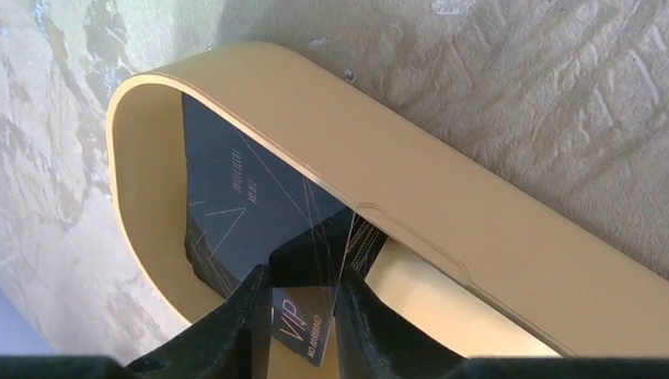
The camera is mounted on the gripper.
Less than 0.2 meters from the camera: is that where point 612,23 is? Answer in JSON.
Answer: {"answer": true}
Find the depth of point 618,31. (Unit: m) Roughly is fine. Answer in JSON.
Answer: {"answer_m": 0.10}
distance camera point 650,12
(Unit: m) Roughly is fine. Answer in JSON.
Answer: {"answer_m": 0.09}
More than 0.06 meters between the camera and point 443,154? Answer in JSON.
Answer: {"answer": true}
